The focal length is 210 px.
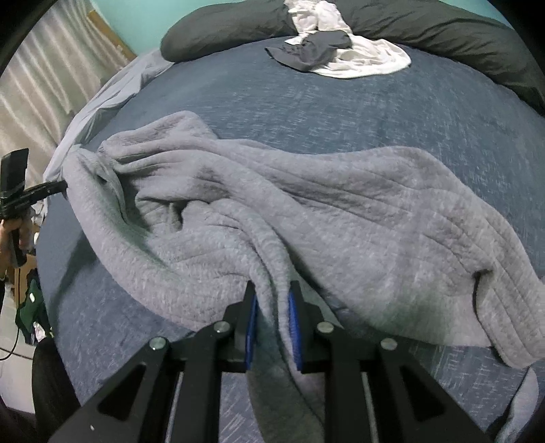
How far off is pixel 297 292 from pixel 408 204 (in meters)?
0.139

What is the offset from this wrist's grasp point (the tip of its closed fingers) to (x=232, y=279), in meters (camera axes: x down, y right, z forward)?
(-0.006, -0.027, 0.006)

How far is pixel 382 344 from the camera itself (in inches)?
2.58

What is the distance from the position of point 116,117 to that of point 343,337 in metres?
1.104

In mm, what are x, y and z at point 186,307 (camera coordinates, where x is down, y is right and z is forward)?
(50, -57, 127)

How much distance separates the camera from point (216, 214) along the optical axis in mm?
177

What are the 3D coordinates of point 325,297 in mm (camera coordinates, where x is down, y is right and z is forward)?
(52, 44, 162)

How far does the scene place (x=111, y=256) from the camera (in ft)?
0.467

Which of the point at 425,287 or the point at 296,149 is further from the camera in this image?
the point at 296,149

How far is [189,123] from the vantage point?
0.261 metres

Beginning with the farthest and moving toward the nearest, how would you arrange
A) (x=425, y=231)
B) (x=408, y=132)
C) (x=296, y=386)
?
(x=408, y=132) > (x=425, y=231) > (x=296, y=386)

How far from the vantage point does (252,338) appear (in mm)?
83

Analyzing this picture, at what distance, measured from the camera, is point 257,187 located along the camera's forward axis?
17.4 centimetres

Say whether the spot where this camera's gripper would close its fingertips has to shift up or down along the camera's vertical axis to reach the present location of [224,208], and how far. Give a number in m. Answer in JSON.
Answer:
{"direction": "up", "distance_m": 0.058}

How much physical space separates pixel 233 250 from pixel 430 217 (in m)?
0.172

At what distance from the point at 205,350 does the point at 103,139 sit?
0.919 meters

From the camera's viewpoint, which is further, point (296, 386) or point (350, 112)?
point (350, 112)

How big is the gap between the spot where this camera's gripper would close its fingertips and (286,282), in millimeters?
14

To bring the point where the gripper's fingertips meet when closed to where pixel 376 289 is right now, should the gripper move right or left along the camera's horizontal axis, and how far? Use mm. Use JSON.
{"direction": "right", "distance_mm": 81}

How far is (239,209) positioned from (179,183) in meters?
0.086

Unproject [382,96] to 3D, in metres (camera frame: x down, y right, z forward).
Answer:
(-0.228, 0.184, 0.257)

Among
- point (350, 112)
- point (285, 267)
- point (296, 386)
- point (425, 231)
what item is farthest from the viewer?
point (350, 112)

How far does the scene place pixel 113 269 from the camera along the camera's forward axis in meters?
0.141

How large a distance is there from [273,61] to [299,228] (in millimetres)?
499

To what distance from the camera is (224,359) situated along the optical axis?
6.7 centimetres

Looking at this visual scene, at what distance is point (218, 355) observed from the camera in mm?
68

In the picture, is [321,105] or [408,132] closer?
[408,132]
